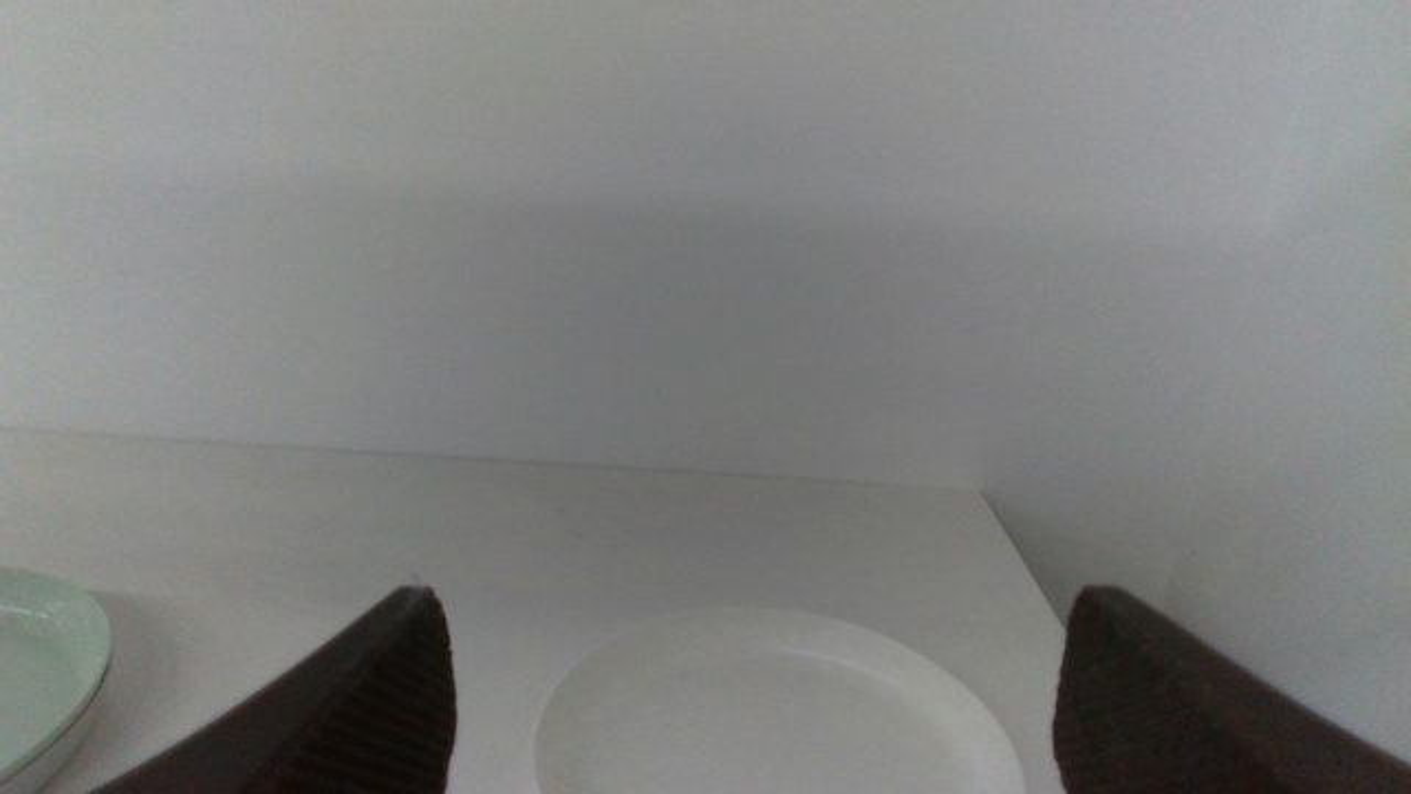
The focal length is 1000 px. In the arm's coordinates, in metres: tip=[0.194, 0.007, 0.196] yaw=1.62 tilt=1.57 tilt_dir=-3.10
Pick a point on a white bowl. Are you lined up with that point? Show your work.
White bowl: at (777, 711)
Where the gripper would land if it went straight down: below the picture
Error right in the picture ≈ 0.048 m
Error up in the picture ≈ 0.257 m
Picture right, in the arm's axes = (cos(yaw), sin(yaw)) = (cos(1.62), sin(1.62)) = (-0.049, 0.999)
Picture up, in the arm's axes = (-sin(yaw), cos(yaw)) = (-0.999, -0.049)
Move = error right × picture right + error up × picture up = 0.048 × (-0.049, 0.999) + 0.257 × (-0.999, -0.049) = (-0.259, 0.035) m
Goal = tip + move = (0.194, 0.007) + (-0.259, 0.035) = (-0.065, 0.042) m
Length of the move = √((-0.259)² + 0.035²) = 0.261 m
Lined up (within 0.02 m)? 0.261 ≥ 0.02, so no
